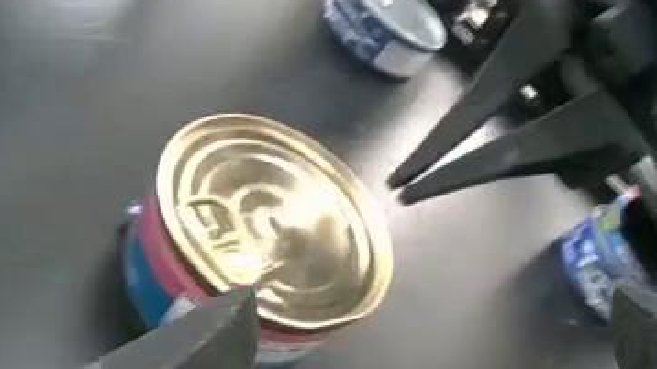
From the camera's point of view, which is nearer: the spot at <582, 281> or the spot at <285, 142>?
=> The spot at <285, 142> is nearer.
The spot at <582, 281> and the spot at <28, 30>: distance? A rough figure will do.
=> Somewhere around 33 centimeters.
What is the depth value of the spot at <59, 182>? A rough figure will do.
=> The camera is 21 centimeters from the spot at <59, 182>.
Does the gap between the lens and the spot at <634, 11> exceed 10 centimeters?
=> yes
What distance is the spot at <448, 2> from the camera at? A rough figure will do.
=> I'd estimate 51 centimeters.
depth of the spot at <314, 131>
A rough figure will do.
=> Maybe 32 centimeters.
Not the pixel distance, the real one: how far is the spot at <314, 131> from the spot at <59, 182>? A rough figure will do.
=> I get 14 centimeters.
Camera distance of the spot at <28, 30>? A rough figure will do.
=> About 25 centimeters from the camera.
